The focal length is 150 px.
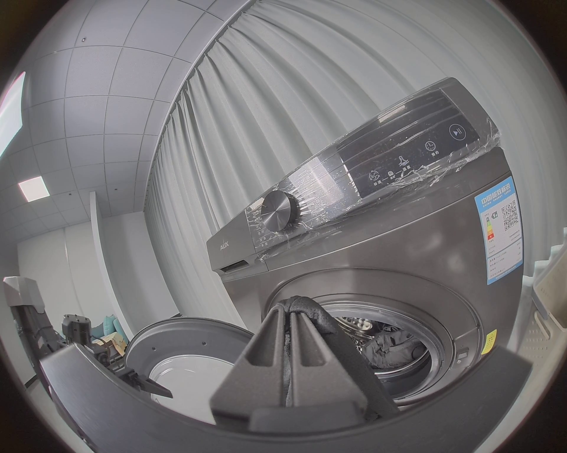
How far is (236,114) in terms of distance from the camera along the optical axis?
0.916 meters

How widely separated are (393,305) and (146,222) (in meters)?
5.177

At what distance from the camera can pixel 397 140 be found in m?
0.127

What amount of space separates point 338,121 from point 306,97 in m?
0.219

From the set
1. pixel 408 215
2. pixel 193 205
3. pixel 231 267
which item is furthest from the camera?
pixel 193 205

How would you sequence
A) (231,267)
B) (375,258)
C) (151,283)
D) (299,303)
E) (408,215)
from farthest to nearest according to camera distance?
(151,283) > (231,267) > (375,258) > (408,215) > (299,303)

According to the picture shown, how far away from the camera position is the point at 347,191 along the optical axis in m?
0.167

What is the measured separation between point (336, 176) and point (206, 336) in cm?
40.0

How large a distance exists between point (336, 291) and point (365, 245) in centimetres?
9.3

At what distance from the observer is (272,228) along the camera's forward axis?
0.738 ft

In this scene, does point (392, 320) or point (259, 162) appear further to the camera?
point (259, 162)

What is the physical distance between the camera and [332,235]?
191 millimetres

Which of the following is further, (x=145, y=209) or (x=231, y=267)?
(x=145, y=209)

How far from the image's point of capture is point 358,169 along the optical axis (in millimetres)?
158

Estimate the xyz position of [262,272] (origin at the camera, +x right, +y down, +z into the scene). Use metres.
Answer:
(-0.043, 0.091, 0.288)

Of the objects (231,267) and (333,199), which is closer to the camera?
(333,199)

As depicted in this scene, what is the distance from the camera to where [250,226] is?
0.913 ft

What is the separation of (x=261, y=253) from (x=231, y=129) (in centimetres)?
110.2

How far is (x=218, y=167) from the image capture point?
3.590 ft

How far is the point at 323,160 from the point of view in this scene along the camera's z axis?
0.185 meters

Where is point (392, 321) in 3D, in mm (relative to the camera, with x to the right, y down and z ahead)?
(154, 139, 170)

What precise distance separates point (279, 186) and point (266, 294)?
219 millimetres

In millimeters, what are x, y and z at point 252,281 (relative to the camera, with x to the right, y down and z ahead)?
(-69, 119, 315)
